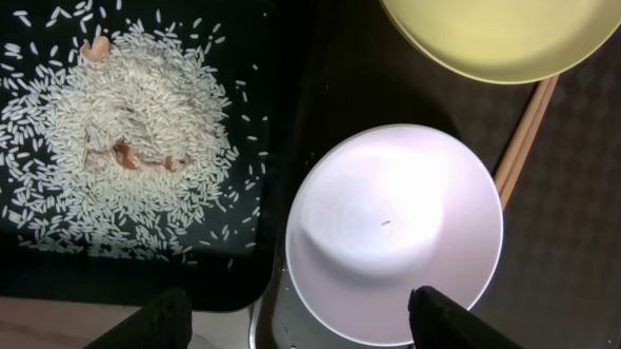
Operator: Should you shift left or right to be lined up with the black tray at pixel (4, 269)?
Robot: left
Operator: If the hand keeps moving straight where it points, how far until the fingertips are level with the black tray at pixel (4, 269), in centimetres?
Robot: 7.5 centimetres
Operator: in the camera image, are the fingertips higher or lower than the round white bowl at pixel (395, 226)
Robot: lower
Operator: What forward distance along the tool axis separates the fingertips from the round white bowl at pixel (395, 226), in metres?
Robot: 0.119 metres
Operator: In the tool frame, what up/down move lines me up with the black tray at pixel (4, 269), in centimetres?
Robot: down by 5.1 centimetres
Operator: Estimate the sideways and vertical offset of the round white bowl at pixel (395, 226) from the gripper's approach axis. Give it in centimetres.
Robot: right by 6.4 centimetres; down by 5.2 centimetres
